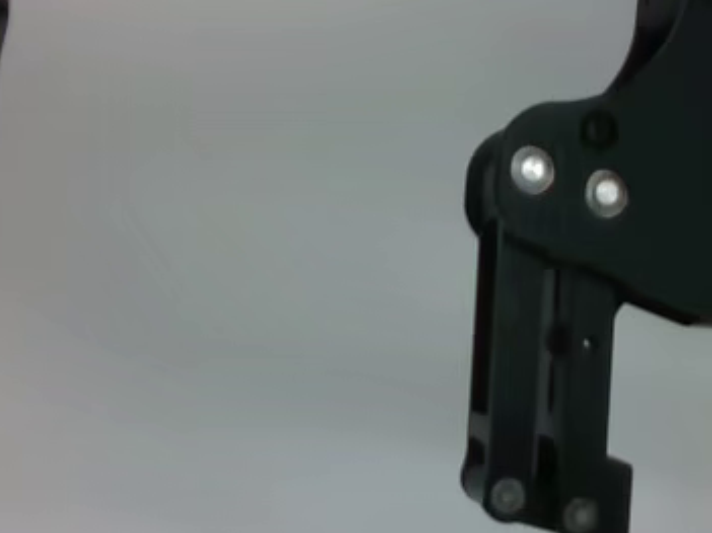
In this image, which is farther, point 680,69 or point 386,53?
point 386,53

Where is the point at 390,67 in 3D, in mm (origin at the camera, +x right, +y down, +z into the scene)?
(11, -65, 406)

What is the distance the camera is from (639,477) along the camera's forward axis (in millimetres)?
370

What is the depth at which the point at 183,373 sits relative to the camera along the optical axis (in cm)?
38.2

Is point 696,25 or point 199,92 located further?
point 199,92

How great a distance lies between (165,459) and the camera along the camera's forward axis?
37.5cm

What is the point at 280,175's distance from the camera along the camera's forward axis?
15.65 inches

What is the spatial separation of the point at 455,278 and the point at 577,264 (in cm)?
23.7

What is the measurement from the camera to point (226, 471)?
1.227 ft

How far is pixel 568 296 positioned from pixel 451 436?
227 mm

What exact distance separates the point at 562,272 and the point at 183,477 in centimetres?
24.1

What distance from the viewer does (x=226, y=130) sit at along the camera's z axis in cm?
40.2

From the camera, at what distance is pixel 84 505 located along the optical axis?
0.373 m

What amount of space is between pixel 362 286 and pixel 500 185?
24.0cm

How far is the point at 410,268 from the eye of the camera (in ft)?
1.275

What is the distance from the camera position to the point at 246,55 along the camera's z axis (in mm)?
408

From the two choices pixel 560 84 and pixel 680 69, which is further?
pixel 560 84

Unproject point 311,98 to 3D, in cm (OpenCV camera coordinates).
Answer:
(-1.4, -5.5, 40.4)

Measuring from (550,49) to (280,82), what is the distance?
3.53 inches

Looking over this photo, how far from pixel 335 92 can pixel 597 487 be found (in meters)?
0.266

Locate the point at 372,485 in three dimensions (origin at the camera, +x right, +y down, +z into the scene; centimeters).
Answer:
(0.5, 6.7, 37.2)
